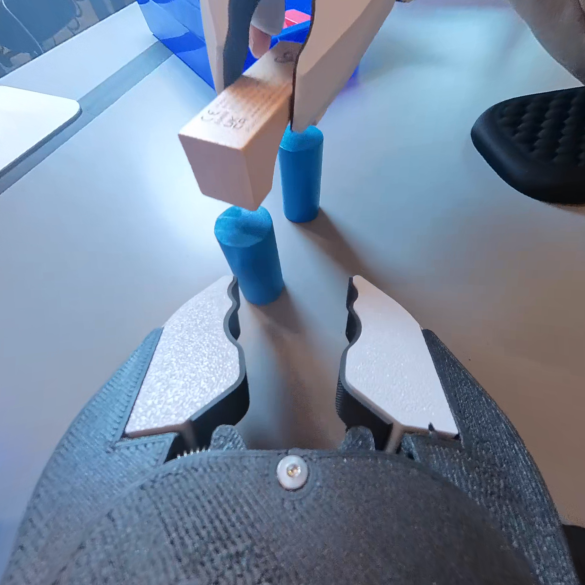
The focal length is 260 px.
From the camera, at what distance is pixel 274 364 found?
0.157 m

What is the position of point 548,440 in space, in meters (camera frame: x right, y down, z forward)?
(0.131, 0.076, 0.131)

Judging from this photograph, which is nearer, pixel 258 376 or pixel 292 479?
pixel 292 479

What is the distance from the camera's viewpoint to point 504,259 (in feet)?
0.601

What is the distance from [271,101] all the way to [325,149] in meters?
0.161

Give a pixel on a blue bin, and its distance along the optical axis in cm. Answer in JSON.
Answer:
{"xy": [183, 30], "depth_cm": 28.7}

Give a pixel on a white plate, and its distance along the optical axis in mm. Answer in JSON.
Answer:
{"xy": [19, 124], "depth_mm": 288}

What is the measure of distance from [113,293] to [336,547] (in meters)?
0.202

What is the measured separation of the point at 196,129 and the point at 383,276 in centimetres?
14.0

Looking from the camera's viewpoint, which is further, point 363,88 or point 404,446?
point 363,88

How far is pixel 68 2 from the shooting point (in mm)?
1390

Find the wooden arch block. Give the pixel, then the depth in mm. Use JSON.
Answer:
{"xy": [233, 143], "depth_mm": 94}

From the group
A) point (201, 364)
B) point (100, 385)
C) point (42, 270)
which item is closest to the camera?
point (201, 364)

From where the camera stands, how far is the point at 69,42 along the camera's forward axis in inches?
15.67

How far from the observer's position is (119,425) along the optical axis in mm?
61

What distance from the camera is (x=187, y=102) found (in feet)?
0.991

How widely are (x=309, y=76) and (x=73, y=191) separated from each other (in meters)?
0.248

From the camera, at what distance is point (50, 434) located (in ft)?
0.471

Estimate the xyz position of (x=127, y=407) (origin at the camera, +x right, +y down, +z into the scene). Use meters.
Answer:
(-0.041, 0.029, 0.065)

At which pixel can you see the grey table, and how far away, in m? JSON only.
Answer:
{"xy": [86, 253], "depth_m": 0.203}

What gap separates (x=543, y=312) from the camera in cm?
16.3
